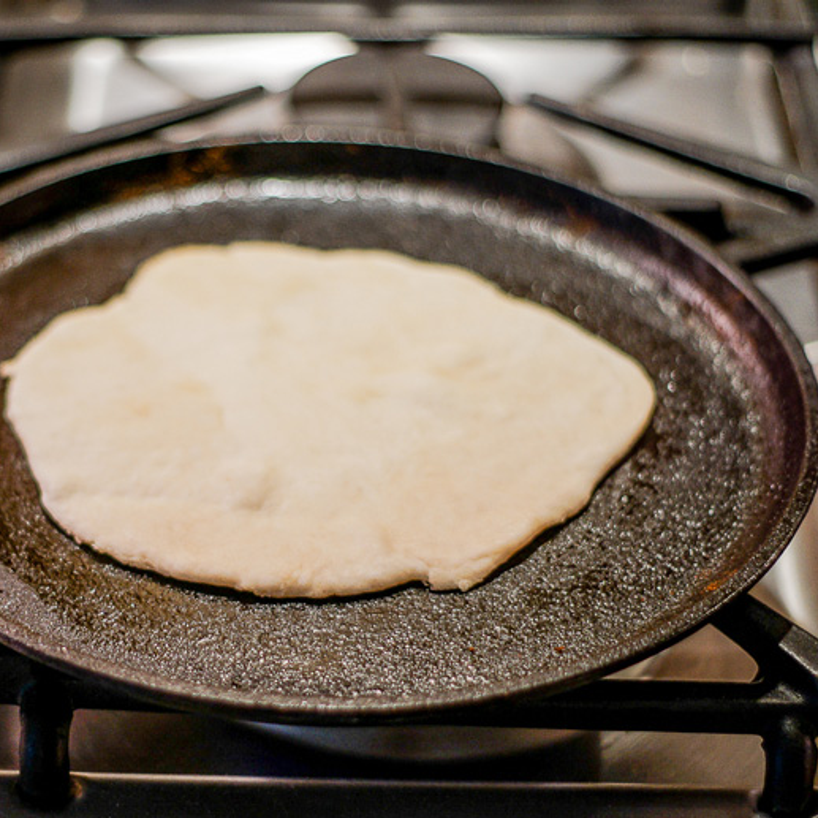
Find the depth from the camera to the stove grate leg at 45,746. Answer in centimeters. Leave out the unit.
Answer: 38
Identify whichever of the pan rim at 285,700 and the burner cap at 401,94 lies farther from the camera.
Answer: burner cap
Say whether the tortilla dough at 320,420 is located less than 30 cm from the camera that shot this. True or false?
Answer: false
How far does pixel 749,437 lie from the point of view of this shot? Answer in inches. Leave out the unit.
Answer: 18
